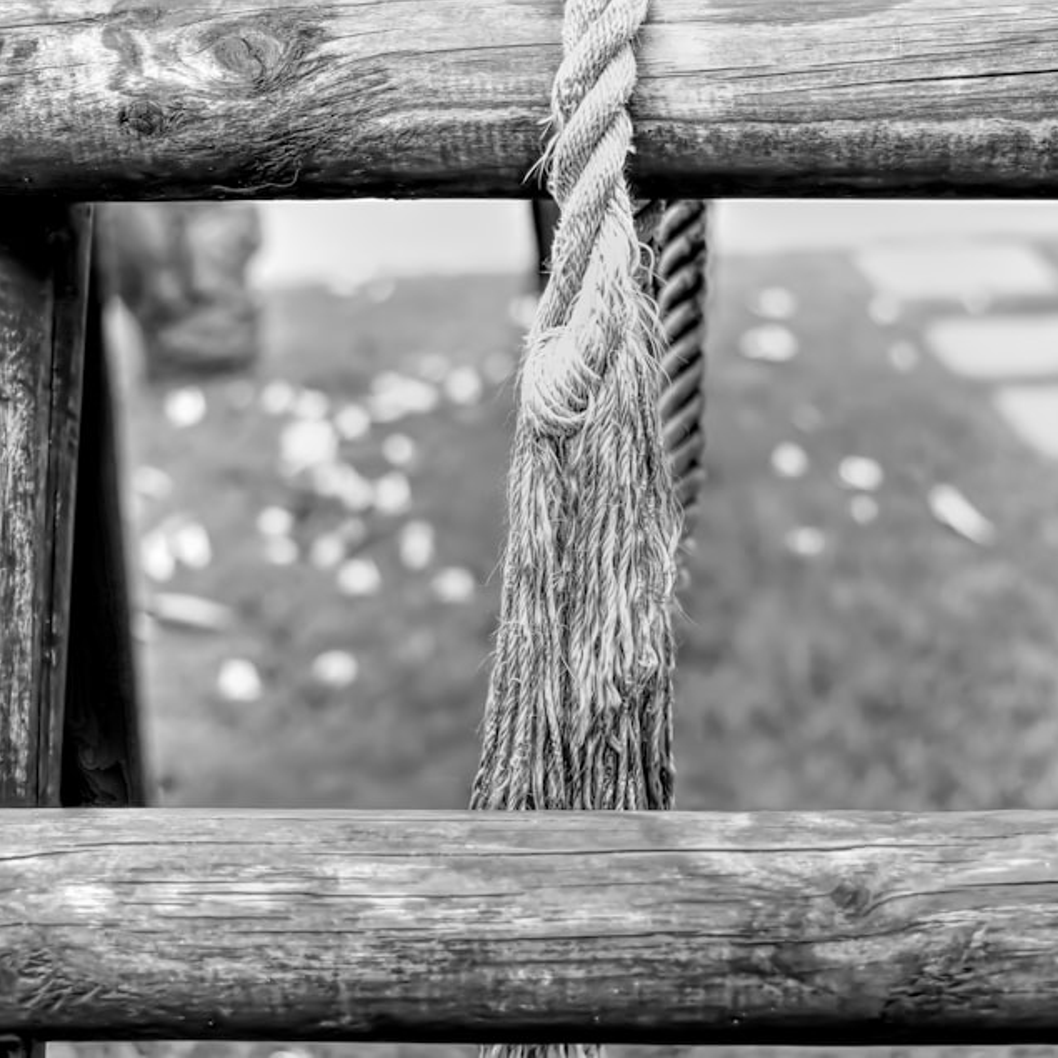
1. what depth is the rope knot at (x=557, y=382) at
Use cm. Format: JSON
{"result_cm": 95.4}
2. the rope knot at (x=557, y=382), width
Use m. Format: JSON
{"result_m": 0.031}
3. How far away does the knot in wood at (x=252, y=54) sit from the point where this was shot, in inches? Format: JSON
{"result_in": 37.6}
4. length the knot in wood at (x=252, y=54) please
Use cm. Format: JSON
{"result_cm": 4.3}
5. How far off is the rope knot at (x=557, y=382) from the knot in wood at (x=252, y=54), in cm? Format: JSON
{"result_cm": 17.4}
